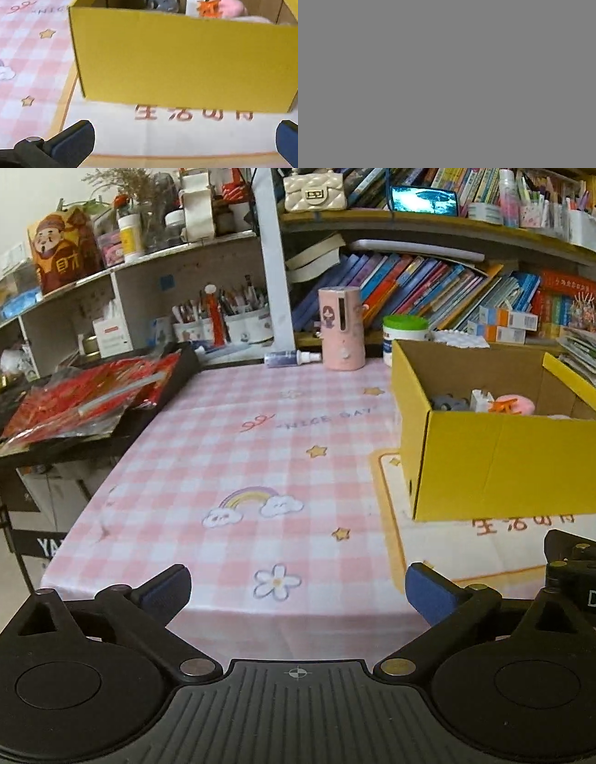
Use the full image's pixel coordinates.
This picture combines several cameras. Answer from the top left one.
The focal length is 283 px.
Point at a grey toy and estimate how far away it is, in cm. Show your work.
Position in the image: (162, 2)
Edges: (145, 0), (180, 3)
Span in pixels = sqrt((180 - 145)^2 + (3 - 0)^2) = 35 px
Physical span ≈ 5.4 cm
Depth = focal length * physical span / span in pixels = 283 * 5.4 / 35 = 43.7 cm
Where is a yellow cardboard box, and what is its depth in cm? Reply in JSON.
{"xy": [194, 61], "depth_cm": 26.8}
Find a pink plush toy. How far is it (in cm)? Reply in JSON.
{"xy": [228, 6], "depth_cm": 39.0}
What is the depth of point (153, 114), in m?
0.302
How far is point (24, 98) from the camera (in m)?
0.296
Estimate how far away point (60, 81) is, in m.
0.327
